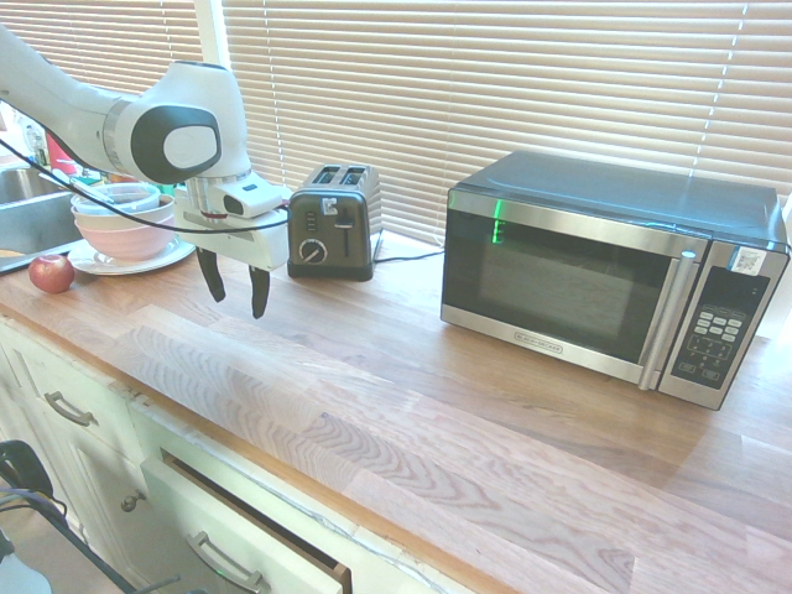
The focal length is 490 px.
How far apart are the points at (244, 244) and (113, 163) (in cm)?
18.0
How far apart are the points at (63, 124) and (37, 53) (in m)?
0.07
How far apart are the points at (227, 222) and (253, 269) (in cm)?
7.3
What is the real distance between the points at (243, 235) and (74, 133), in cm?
21.6
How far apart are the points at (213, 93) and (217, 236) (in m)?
0.20
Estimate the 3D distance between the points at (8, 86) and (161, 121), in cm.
14.2
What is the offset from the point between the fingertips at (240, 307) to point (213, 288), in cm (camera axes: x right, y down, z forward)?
-4.2, -2.9, -0.2
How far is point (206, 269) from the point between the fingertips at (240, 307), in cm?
7.8
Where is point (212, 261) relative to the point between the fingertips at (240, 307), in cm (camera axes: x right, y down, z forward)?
-3.6, -7.0, -2.3
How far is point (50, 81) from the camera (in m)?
0.52
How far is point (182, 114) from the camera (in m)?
0.53
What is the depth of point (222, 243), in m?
0.69
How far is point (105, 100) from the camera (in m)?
0.54
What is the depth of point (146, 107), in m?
0.52
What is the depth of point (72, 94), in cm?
54.3
